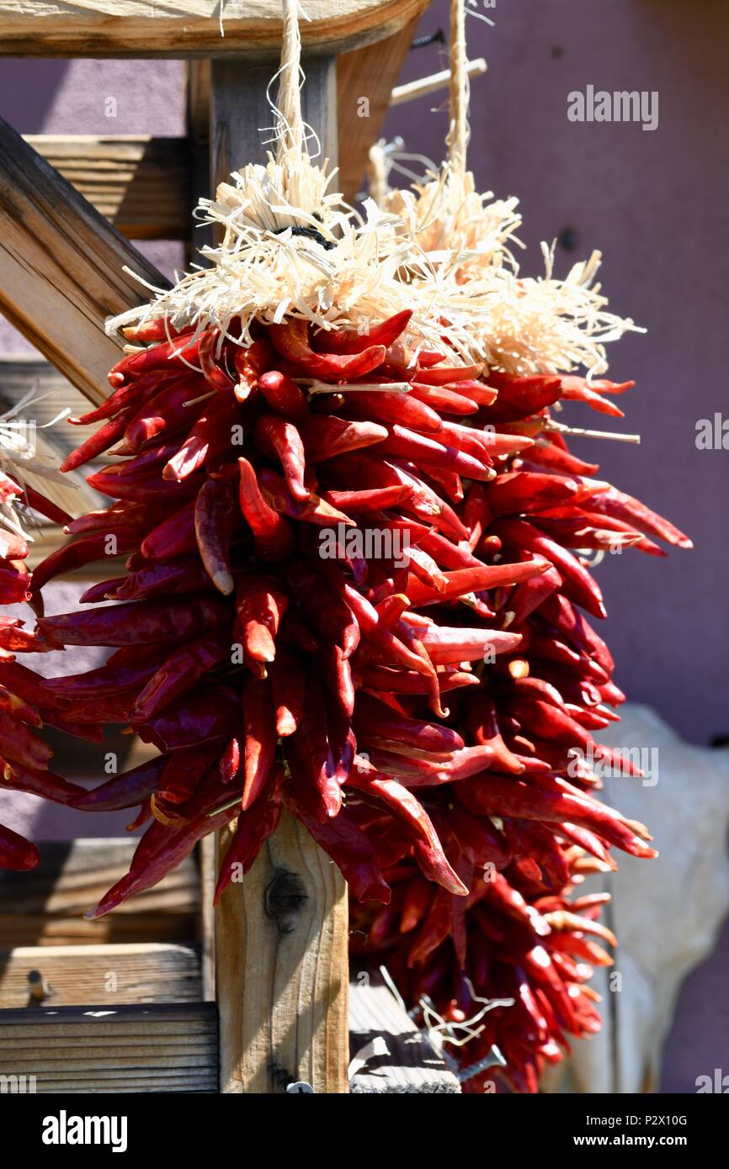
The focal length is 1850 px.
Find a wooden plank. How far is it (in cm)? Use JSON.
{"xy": [284, 968], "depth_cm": 128.1}
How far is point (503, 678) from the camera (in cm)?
136.6
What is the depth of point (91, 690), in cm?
117.9
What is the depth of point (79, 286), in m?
1.344
